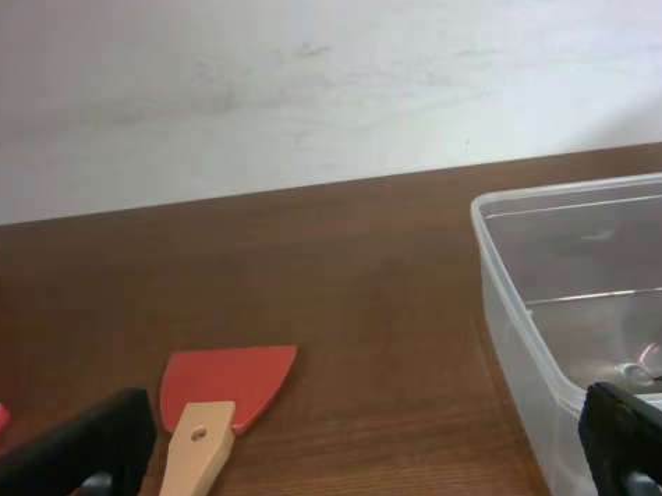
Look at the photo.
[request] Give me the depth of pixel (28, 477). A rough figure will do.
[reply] 0.07 m
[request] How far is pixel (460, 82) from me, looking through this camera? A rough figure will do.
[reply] 0.55 m
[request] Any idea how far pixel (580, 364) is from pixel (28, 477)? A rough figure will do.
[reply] 0.32 m
